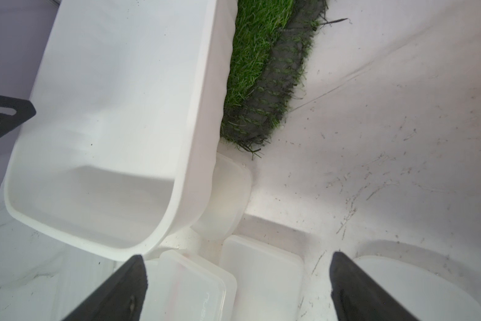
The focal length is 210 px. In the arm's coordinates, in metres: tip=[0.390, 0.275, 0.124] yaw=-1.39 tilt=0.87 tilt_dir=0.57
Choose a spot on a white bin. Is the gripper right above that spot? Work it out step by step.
White bin: at (108, 183)
Where the gripper would land: (283, 243)
Error right in the picture ≈ -0.213 m
Error up in the picture ≈ 0.058 m
Picture right, in the arm's axes = (cos(yaw), sin(yaw)) = (cos(-1.39), sin(-1.39)) = (0.180, -0.984)
Picture up, in the arm's axes = (-sin(yaw), cos(yaw)) = (0.984, 0.180)
Move = error right × picture right + error up × picture up = -0.213 × (0.180, -0.984) + 0.058 × (0.984, 0.180) = (0.019, 0.220) m
Goal = tip + move = (0.390, 0.275) + (0.019, 0.220) = (0.409, 0.495) m
Distance to move = √(0.019² + 0.220²) = 0.221 m
Lined up (within 0.02 m)? 0.221 ≥ 0.02, so no
